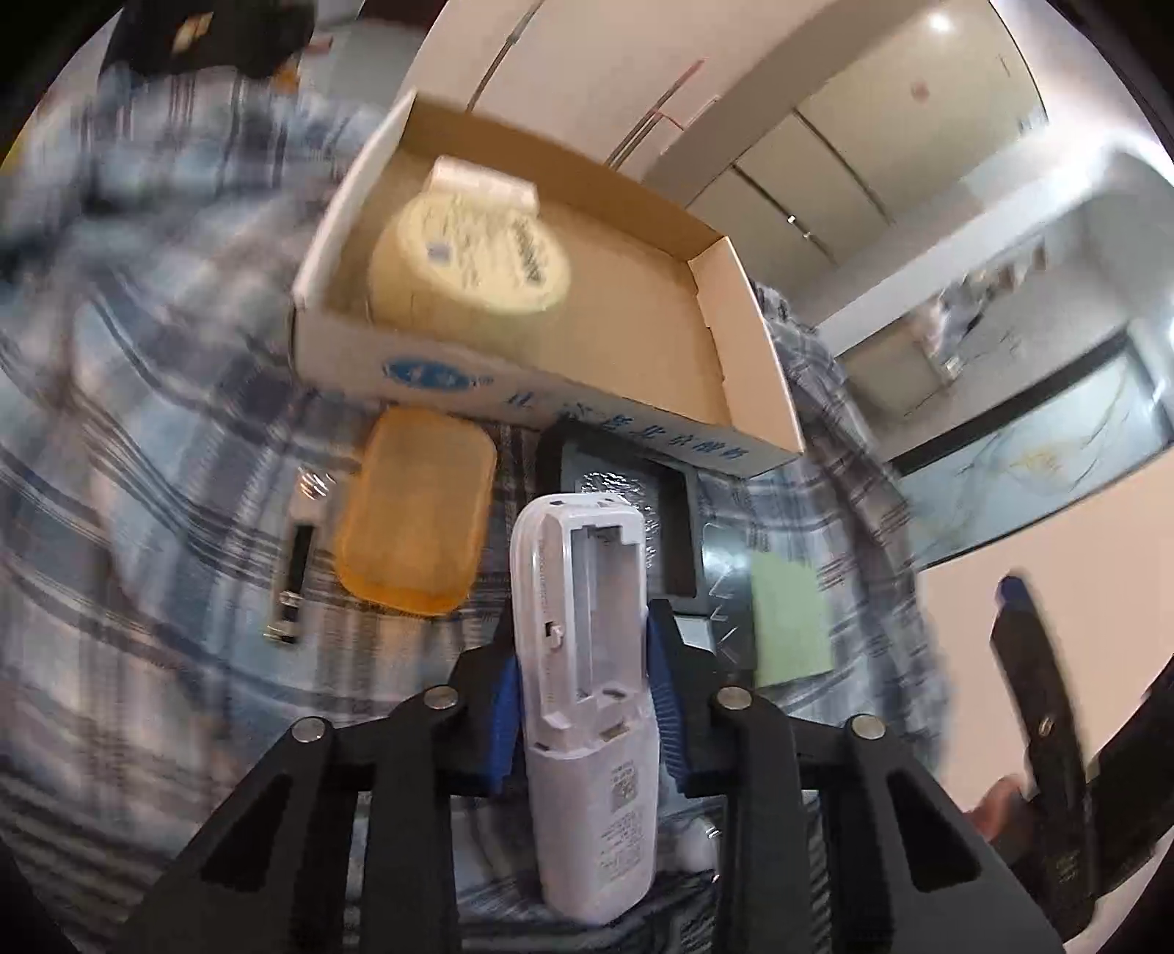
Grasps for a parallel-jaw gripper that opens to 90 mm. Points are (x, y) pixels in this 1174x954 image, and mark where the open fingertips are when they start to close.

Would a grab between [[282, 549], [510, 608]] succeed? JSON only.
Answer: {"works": true}

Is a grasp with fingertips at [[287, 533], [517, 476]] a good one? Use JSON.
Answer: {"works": true}

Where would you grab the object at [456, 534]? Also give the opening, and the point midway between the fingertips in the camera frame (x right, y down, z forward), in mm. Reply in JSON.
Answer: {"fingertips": [[317, 484], [506, 538]], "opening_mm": 65, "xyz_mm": [-54, 6, 135]}

